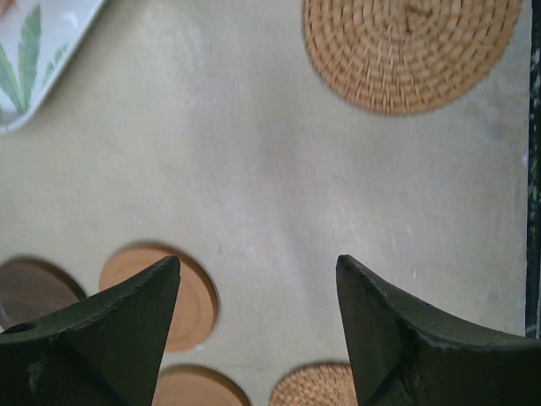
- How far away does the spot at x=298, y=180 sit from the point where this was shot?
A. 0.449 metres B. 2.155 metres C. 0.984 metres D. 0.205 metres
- D.
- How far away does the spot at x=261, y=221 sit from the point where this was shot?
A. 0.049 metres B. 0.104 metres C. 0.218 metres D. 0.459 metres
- C.
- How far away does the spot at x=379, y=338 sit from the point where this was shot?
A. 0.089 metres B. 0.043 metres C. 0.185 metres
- A.
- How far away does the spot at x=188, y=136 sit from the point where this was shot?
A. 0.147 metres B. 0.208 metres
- B.
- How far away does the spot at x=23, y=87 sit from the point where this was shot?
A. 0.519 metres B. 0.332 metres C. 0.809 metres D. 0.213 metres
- D.
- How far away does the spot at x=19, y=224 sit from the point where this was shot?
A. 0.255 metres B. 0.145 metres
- A.
